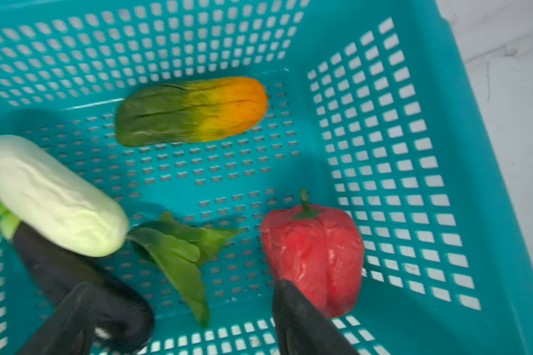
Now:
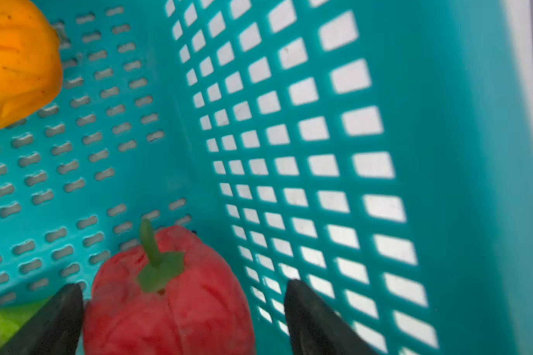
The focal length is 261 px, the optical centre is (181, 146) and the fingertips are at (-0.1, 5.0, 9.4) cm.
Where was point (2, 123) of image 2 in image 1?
[236, 133]
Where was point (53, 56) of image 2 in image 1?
[266, 105]
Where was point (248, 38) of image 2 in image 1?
[362, 92]
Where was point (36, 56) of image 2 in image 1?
[262, 105]
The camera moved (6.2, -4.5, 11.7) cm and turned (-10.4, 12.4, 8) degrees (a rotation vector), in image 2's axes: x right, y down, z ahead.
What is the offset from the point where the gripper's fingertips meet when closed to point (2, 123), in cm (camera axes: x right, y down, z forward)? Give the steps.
Same point in image 1: (236, 133)
Lens distortion: small
With the camera's turn undone = (236, 133) rotated by (10.4, -12.4, -8) degrees = (174, 82)
Disparity in x = 174 - 2 = 172 px
Pixels from centre = 174 - 181 = -7 px
Depth = (focal length * move right - pixels from centre * move ahead) / disparity = (261 * 6.2 - (-7) * 11.7) / 172 = (1618.2 - (-81.9)) / 172 = 1700.1 / 172 = 9.9 cm
Right of the camera = (x - centre x) * depth / focal length = (2 - 181) * 9.9 / 261 = -6.8 cm
Down from the camera = (y - centre y) * depth / focal length = (123 - 146) * 9.9 / 261 = -0.9 cm
Offset = (right, down, depth) - fingertips = (-6.8, -0.9, 9.9) - (-0.1, 5.0, 9.4) = (-6.7, -5.9, 0.5) cm
Between the fingers? no
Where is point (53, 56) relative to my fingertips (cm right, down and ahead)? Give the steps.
Same point in image 1: (266, 105)
Lens distortion: small
With the camera's turn undone = (266, 105) rotated by (10.4, -12.4, -8) degrees = (200, 50)
Disparity in x = 200 - 53 = 147 px
Pixels from centre = 200 - 181 = 19 px
Depth = (focal length * move right - pixels from centre * move ahead) / disparity = (261 * 6.2 - 19 * 11.7) / 147 = (1618.2 - 222.3) / 147 = 1395.9 / 147 = 9.5 cm
Right of the camera ≈ -4.7 cm
Down from the camera ≈ -3.1 cm
Offset = (right, down, depth) - fingertips = (-4.7, -3.1, 9.5) - (-0.1, 5.0, 9.4) = (-4.6, -8.1, 0.1) cm
Between the fingers? no
